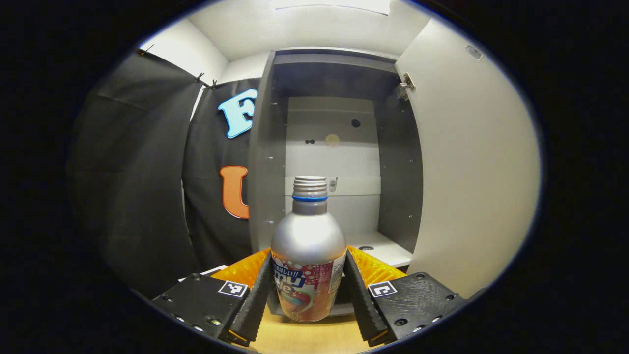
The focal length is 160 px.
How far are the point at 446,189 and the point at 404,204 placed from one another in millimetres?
167

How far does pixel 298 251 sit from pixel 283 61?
449 mm

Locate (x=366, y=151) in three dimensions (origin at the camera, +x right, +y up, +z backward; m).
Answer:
(0.192, 0.111, -0.532)

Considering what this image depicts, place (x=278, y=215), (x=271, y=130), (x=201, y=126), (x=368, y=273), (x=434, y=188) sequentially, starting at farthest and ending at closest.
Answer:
(x=201, y=126) → (x=278, y=215) → (x=271, y=130) → (x=434, y=188) → (x=368, y=273)

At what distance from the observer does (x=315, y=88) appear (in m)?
0.47

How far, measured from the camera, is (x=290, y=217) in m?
0.11

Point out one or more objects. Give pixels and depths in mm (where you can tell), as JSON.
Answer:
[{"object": "bottle", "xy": [308, 255], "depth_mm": 88}, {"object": "cabinet", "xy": [339, 147], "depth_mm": 535}, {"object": "door", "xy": [471, 162]}]

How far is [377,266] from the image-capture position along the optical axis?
0.09m

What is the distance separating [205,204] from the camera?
0.67 m

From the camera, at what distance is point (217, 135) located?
0.72 meters

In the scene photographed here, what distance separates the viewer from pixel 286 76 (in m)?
0.37

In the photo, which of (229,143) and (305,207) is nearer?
(305,207)

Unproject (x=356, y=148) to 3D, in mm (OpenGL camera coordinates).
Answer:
(154, 122, -534)

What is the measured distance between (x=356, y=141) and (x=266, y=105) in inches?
14.07

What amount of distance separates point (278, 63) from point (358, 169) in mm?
453

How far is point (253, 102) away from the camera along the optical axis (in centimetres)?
74.9

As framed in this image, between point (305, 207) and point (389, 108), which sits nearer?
point (305, 207)

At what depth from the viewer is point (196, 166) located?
2.231 ft
